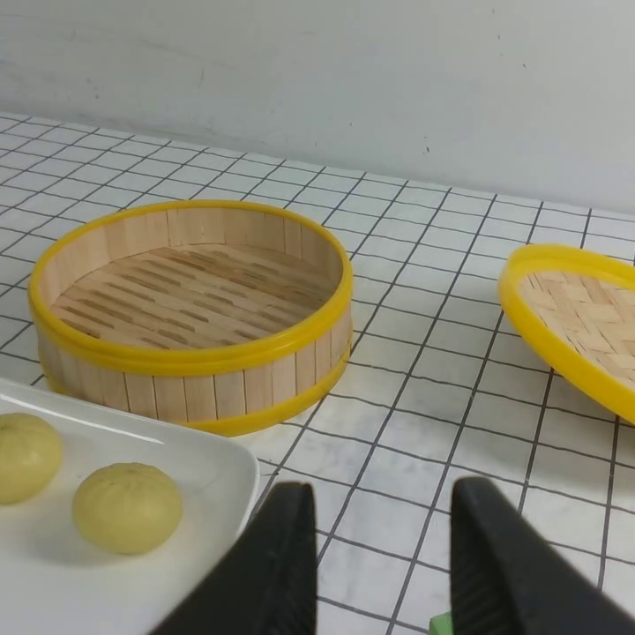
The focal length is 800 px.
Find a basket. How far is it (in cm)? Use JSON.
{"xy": [189, 294], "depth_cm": 60.7}
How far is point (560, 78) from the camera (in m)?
0.758
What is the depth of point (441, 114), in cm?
81.7
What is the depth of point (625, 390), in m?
0.440
